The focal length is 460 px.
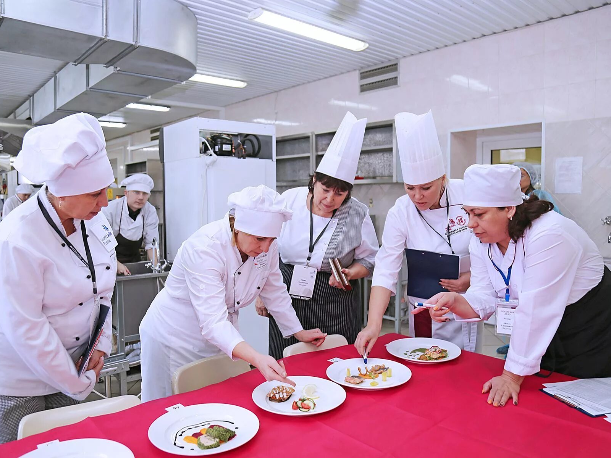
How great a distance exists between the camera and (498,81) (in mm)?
4680

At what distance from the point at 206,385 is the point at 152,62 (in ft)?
10.8

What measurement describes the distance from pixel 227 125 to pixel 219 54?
5.56 ft

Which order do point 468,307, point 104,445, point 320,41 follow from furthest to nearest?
point 320,41, point 468,307, point 104,445

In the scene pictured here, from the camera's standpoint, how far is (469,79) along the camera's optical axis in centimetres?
491

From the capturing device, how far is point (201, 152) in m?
4.02

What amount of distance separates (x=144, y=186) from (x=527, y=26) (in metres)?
4.04

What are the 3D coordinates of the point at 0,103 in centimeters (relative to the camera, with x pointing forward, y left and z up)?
(796, 540, 222)

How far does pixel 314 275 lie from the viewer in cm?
238

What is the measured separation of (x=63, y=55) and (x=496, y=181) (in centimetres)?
374

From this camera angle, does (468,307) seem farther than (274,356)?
No

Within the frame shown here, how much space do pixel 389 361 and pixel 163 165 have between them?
363 cm

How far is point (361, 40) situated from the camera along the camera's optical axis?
15.9ft

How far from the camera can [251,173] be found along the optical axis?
421 cm

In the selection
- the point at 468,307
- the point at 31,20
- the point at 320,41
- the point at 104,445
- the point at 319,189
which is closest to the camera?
the point at 104,445

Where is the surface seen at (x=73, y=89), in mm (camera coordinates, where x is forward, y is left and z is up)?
(5428, 2785, 1675)

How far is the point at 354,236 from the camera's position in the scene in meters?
2.50

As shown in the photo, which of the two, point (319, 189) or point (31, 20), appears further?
point (31, 20)

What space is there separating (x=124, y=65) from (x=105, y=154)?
3.04 metres

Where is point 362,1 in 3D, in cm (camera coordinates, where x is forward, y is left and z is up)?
(392, -49, 193)

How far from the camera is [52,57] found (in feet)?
12.9

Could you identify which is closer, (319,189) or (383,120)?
(319,189)

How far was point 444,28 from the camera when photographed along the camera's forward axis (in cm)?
453
